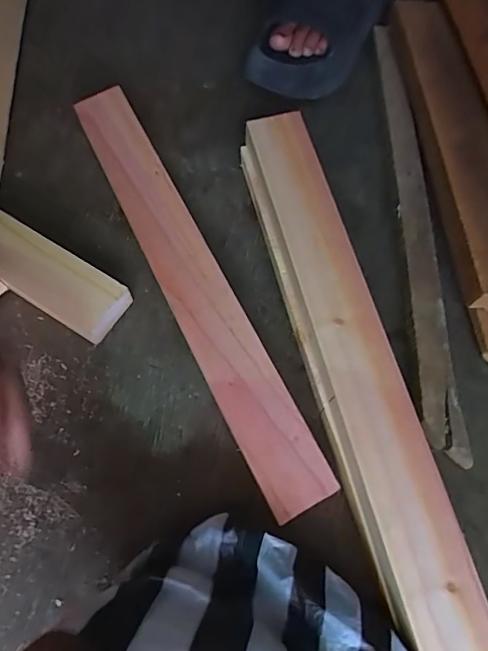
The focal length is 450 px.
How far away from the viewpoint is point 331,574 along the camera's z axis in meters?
0.311

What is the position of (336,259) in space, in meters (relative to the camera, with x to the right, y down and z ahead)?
(0.078, -0.056, 0.381)

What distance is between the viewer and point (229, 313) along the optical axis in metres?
0.405

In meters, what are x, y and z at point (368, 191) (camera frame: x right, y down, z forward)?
(0.140, -0.150, 0.503)

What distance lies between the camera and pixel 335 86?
23.61 inches

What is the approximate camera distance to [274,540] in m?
0.318

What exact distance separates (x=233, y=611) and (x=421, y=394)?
0.226 metres

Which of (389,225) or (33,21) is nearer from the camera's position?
(389,225)

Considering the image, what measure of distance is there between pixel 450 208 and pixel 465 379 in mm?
170

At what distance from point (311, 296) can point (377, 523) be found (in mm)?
185

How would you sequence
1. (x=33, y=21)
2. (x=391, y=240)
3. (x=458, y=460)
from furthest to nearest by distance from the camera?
1. (x=33, y=21)
2. (x=391, y=240)
3. (x=458, y=460)

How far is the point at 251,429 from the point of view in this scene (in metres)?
0.375

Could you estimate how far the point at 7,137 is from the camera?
1.737ft

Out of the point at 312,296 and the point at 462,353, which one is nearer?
the point at 312,296

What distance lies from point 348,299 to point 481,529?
0.222 m

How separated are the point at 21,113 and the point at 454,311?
21.30 inches

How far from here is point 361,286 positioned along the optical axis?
370 millimetres

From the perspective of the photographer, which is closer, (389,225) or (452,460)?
(452,460)

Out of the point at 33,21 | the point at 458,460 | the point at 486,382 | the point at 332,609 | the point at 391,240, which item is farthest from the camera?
the point at 33,21

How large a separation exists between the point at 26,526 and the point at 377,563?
0.280 meters

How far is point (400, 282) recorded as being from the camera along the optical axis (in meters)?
0.446

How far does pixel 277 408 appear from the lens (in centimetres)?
38.0

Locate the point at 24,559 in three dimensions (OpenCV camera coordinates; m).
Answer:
(-0.177, 0.189, 0.361)
